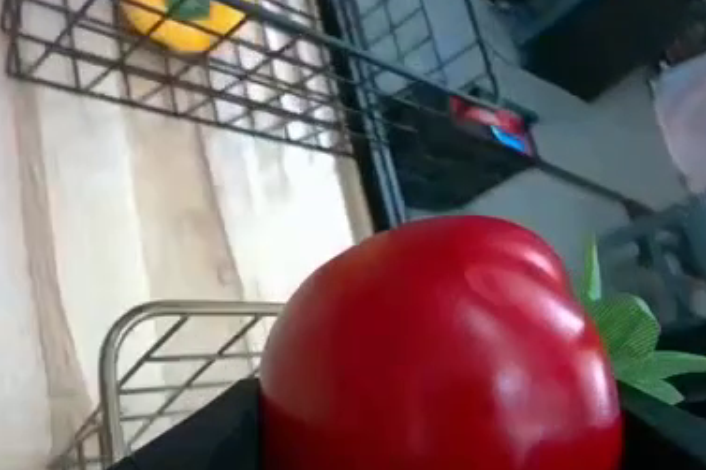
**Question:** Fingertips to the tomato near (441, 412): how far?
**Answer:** Distance from the claw tips to the tomato near (441, 412) is estimated at 3.1 cm.

